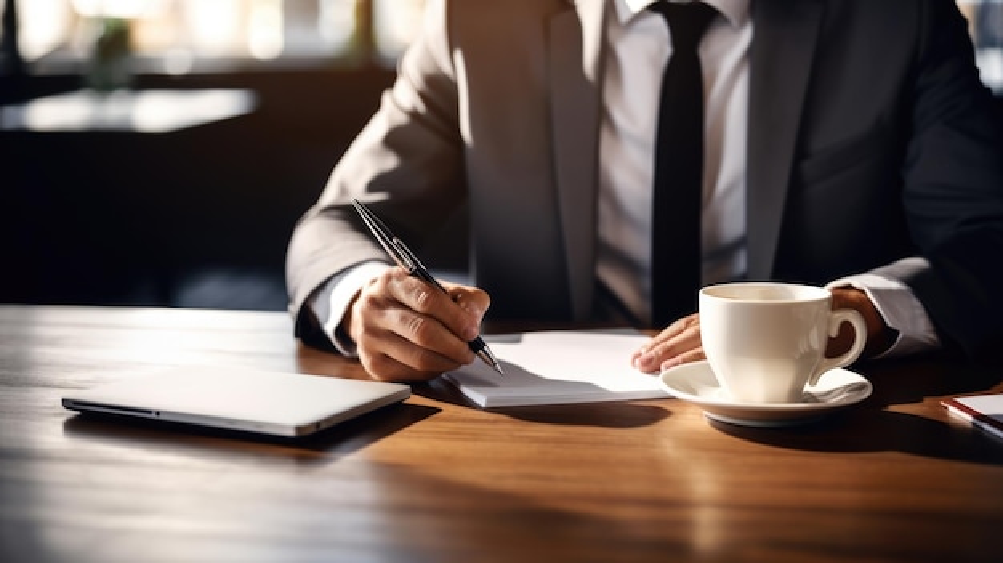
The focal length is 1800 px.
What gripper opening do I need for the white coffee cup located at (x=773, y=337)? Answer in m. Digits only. 0.11
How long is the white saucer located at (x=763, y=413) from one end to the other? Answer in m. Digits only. 0.14
